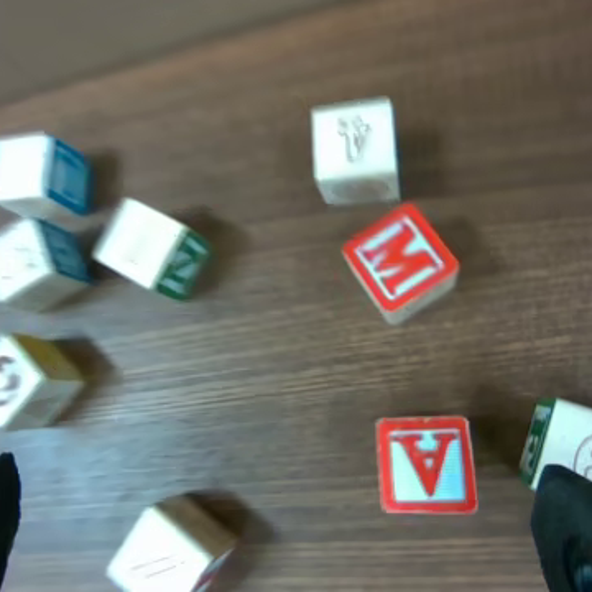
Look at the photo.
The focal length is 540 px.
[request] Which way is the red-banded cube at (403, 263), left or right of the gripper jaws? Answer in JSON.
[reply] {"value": "right"}
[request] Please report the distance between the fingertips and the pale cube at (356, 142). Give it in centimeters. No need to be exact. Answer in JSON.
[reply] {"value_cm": 15}
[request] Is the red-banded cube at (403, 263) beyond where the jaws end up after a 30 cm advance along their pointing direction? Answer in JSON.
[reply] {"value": false}
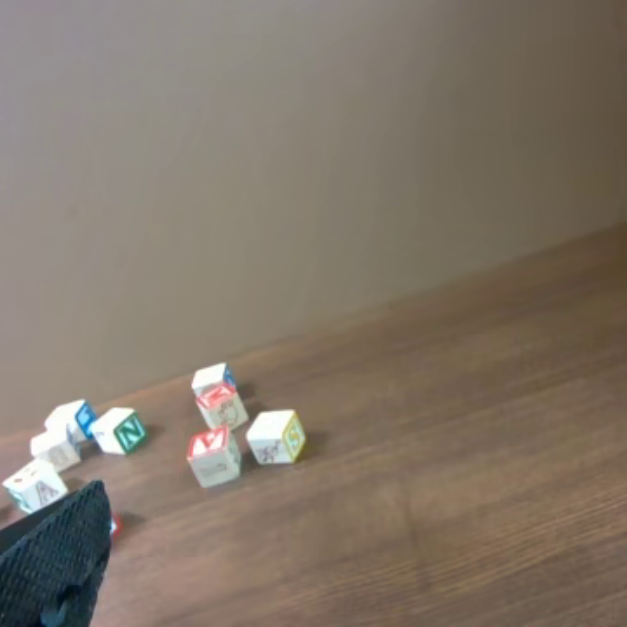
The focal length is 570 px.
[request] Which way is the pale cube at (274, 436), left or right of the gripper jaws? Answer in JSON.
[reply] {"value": "left"}
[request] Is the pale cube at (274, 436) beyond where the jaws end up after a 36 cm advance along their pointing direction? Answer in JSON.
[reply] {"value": false}
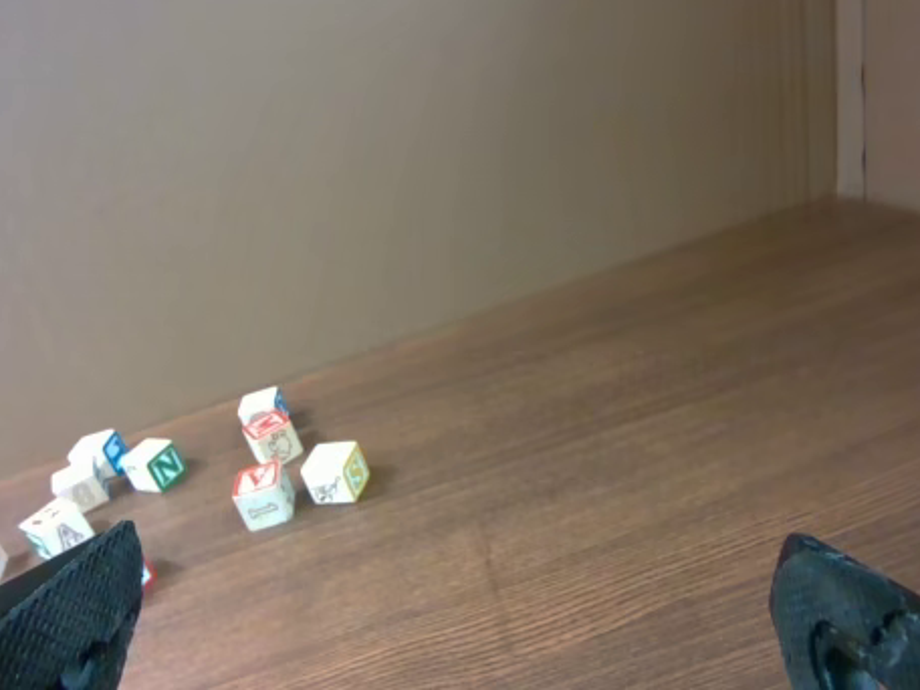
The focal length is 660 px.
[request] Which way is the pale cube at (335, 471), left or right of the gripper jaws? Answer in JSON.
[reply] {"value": "left"}
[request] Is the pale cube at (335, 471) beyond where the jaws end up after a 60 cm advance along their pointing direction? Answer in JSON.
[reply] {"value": false}
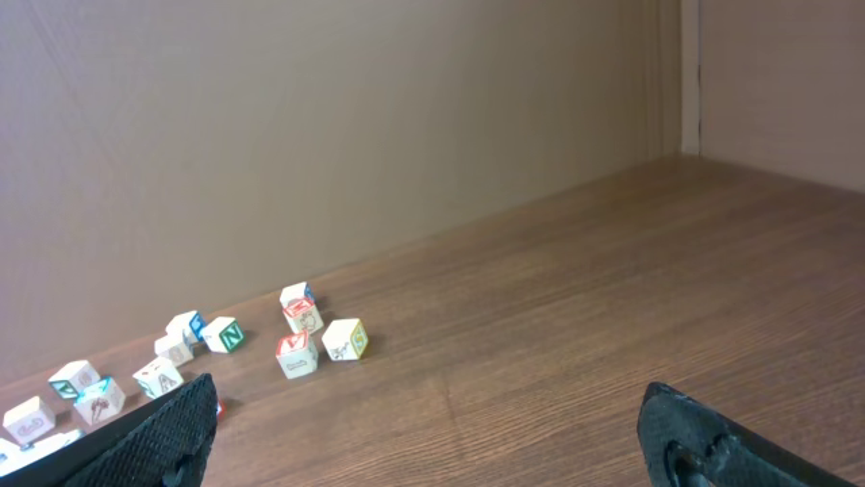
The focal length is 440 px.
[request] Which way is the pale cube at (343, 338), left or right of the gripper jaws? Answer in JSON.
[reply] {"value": "left"}
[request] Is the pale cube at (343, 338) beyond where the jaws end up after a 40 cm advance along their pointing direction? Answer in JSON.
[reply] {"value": false}
